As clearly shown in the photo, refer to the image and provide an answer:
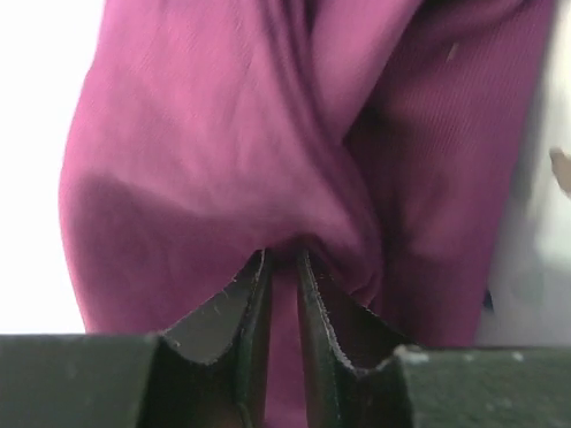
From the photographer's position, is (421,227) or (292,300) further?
(292,300)

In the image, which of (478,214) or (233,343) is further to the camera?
(478,214)

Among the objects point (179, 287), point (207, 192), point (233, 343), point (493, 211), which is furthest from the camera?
point (179, 287)

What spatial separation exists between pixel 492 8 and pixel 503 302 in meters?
0.08

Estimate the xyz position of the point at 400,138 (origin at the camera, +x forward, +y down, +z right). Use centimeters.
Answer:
(11.1, -1.9, 2.8)

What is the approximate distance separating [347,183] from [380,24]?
1.59 inches

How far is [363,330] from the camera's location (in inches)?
3.23

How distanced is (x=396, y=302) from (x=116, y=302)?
9.0cm

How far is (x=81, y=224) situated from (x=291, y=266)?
0.07 m

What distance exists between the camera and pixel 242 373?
6.9 cm

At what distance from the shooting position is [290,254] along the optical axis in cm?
13.6

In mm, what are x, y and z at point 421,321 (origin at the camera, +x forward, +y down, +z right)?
(135, 32, 41)

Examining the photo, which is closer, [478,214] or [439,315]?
[478,214]

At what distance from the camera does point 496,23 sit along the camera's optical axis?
87 millimetres

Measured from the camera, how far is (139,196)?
139 mm

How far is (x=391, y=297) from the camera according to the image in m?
0.14

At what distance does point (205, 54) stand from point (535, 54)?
0.240 feet

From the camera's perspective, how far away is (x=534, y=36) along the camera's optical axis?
0.08 metres

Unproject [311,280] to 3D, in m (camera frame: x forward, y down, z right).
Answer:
(0.112, 0.016, 0.006)

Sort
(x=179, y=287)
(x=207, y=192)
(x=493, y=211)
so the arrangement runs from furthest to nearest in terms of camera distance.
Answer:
(x=179, y=287) > (x=207, y=192) > (x=493, y=211)

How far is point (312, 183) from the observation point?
0.12 metres

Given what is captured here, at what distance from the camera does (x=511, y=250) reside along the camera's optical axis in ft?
0.38

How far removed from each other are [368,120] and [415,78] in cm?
1.7
